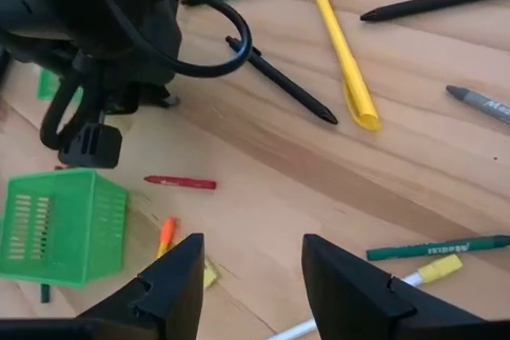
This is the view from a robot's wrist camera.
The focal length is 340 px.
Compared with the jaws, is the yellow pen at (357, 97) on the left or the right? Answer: right
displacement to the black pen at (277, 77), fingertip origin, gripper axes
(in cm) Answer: right: 3.6 cm, up: 4.2 cm, forward: 22.1 cm
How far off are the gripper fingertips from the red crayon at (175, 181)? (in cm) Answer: 24.1 cm
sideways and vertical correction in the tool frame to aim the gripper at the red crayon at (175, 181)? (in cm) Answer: left: 5.9 cm, down: 5.7 cm
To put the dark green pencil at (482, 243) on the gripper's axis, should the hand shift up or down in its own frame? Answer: down
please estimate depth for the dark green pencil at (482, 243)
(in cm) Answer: 21.2 cm
